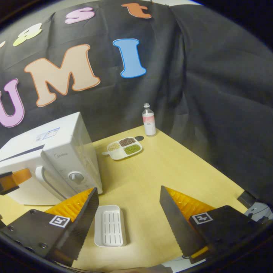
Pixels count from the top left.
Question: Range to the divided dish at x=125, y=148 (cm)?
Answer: 57.2 centimeters

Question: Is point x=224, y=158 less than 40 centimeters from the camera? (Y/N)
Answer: N

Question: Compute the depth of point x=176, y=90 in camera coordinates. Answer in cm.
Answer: 75.4 centimeters

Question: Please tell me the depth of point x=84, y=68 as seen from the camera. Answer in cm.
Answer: 48.0 centimeters

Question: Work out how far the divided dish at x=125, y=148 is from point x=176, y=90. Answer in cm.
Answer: 57.0 centimeters

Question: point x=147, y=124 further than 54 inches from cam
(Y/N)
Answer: N

